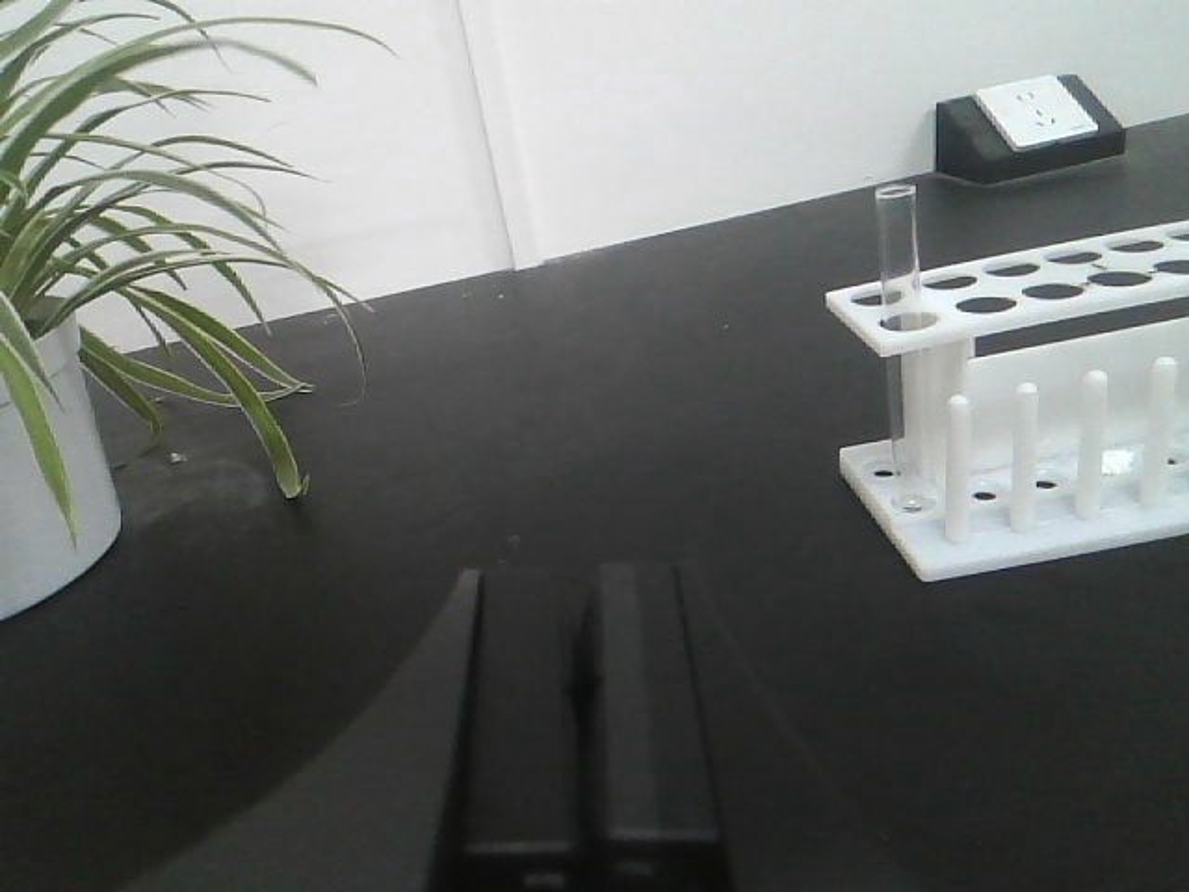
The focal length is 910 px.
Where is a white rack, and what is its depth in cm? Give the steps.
Pixel: (1050, 446)
Endpoints: (998, 256), (1053, 556)
Apparent span = sqrt((1053 - 998)^2 + (556 - 256)^2) = 305 px
Real span: about 14.2 cm
Distance from the camera = focal length * real span / apparent span = 910 * 14.2 / 305 = 42.4 cm
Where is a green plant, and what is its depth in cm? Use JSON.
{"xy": [64, 212], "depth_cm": 49.1}
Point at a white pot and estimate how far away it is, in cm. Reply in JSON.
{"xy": [39, 556], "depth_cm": 47.5}
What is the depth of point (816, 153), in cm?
92.1
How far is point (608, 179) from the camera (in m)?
0.89
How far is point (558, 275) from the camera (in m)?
0.85
